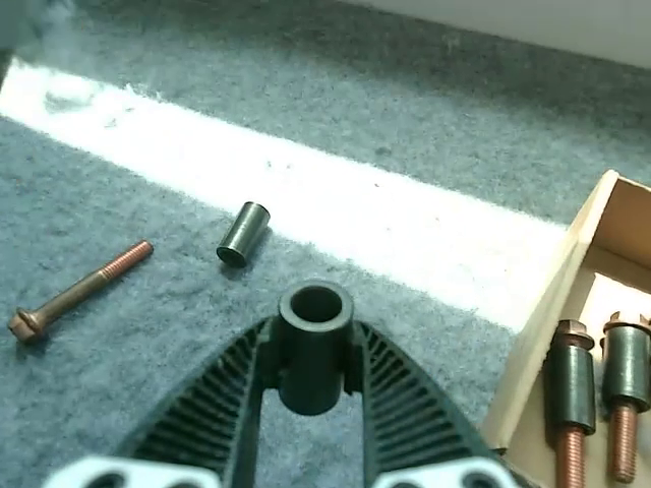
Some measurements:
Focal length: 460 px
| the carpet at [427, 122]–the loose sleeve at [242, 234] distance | 16.1 cm |
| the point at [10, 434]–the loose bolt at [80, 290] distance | 7.0 cm |
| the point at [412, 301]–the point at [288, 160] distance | 12.8 cm |
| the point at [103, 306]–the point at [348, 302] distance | 17.0 cm |
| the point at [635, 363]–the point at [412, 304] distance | 10.1 cm |
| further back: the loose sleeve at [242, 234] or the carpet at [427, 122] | the carpet |
